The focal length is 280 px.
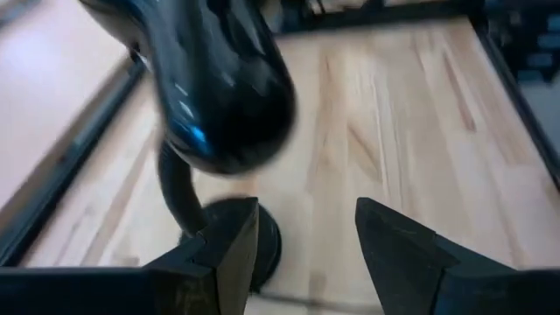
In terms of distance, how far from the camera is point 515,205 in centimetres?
34.9

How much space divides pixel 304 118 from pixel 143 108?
0.356 metres

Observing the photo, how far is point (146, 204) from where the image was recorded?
1.457ft

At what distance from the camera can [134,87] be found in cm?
66.7

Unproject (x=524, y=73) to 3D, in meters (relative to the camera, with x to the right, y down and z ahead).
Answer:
(0.432, -0.154, 0.500)

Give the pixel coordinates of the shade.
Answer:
(220, 97)

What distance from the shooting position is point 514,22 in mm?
575

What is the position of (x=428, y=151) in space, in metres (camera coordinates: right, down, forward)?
(0.217, -0.012, 0.419)

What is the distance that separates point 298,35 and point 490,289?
2.348 ft

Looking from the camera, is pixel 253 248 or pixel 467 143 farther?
pixel 467 143

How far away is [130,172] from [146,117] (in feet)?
0.471

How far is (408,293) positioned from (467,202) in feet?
1.174

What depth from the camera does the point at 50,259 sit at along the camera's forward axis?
0.412 m

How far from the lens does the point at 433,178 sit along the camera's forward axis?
0.390 metres

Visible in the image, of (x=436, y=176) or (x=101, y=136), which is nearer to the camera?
(x=436, y=176)

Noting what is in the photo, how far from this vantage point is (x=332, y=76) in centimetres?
56.7

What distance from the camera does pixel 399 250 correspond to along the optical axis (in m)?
0.073

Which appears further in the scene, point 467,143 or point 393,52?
point 393,52
